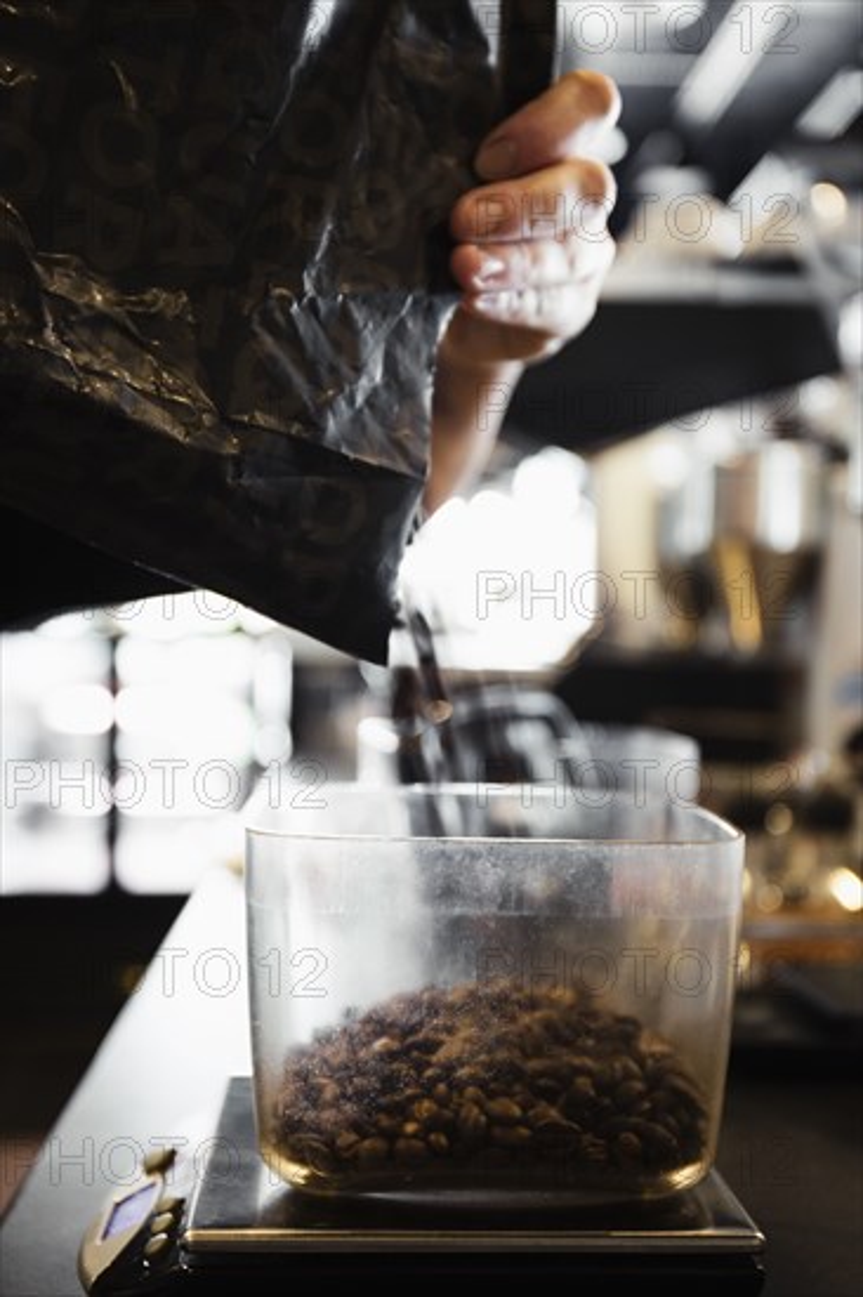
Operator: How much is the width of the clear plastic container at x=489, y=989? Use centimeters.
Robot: ~16.6 cm
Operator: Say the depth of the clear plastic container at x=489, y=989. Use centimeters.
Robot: ~78.4 cm
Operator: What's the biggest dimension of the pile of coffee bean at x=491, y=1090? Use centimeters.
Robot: ~14.4 cm
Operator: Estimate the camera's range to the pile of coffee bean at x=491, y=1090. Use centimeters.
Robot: ~77.5 cm
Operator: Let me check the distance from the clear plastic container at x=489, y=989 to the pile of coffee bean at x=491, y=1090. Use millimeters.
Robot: ~34 mm
